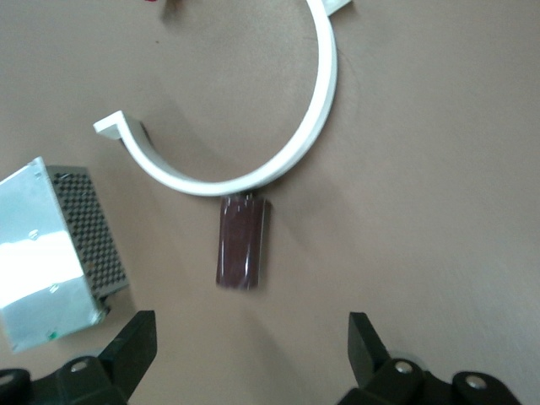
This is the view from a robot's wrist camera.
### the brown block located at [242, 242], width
29 millimetres.

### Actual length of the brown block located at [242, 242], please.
62 millimetres.

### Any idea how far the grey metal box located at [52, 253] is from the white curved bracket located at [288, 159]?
190 millimetres.

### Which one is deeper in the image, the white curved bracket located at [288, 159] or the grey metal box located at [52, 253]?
The grey metal box.

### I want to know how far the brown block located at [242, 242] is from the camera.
219 millimetres.

